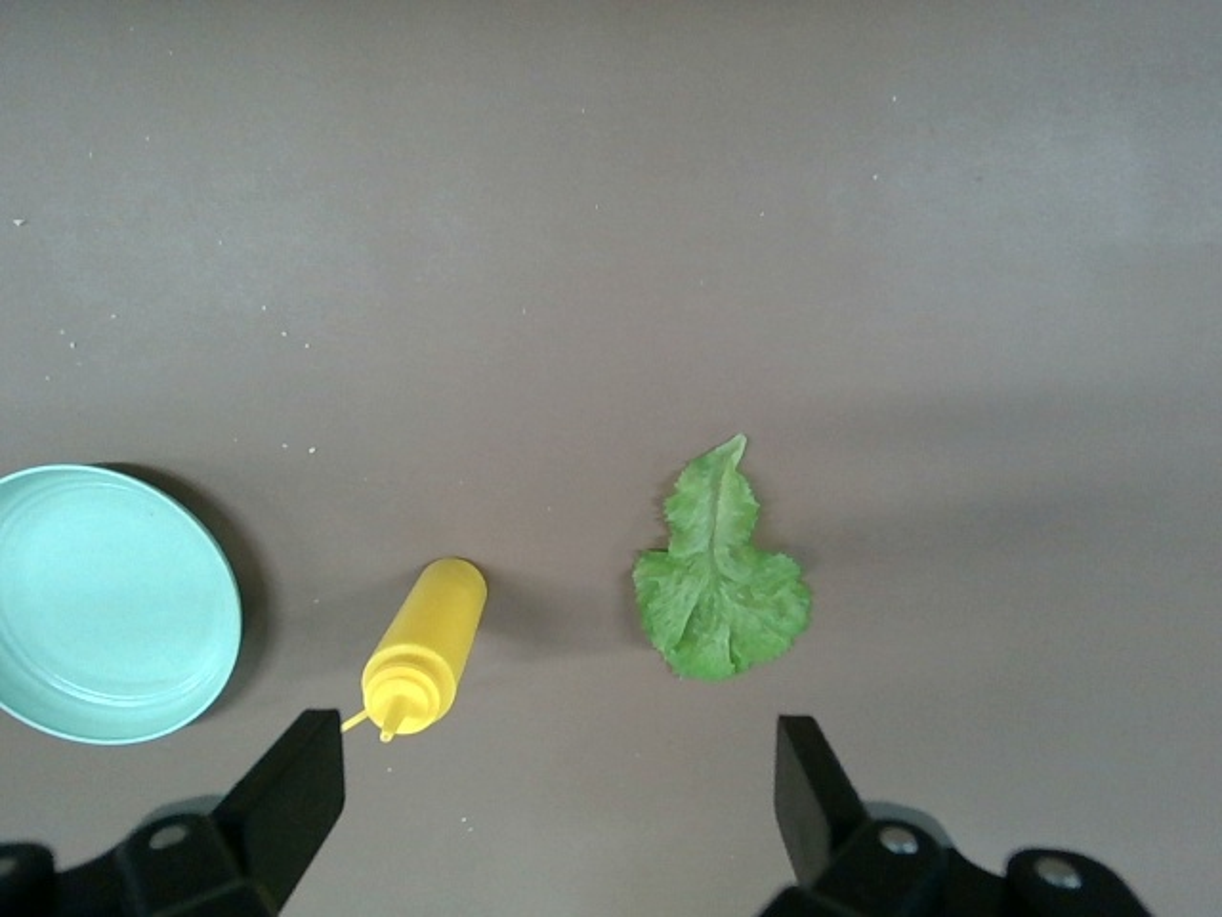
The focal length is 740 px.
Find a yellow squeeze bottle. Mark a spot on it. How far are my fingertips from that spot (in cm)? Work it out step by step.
Where the fingertips would meet: pixel (566, 730), depth ≈ 16.4 cm
Yellow squeeze bottle: pixel (413, 669), depth ≈ 36.0 cm
Forward = object depth - fingertip depth = 36.0 - 16.4 = 19.6 cm
Right of the fingertips ≈ -8.8 cm
Down from the fingertips ≈ 4.2 cm
Straight-line distance = sqrt(forward^2 + right^2 + down^2) = sqrt(19.6^2 + (-8.8)^2 + 4.2^2) = 21.9 cm
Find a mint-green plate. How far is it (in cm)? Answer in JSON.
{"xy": [121, 606], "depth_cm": 50.6}
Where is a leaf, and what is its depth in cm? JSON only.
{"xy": [722, 602], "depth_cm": 49.9}
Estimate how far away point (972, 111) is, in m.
0.44
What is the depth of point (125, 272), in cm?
46.3
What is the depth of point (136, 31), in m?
0.43
